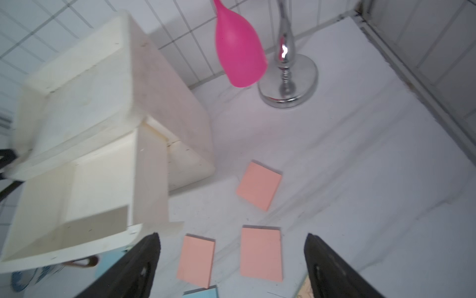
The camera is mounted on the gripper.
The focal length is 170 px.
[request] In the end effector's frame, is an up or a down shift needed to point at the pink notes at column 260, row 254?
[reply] down
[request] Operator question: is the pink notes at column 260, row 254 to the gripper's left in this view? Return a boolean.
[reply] False
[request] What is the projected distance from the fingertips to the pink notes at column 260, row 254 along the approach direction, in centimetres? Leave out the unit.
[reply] 13.7
